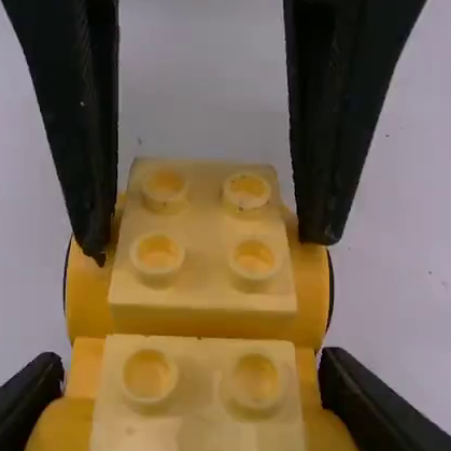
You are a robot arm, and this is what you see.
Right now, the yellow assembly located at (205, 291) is 3.3 cm from the gripper tips.
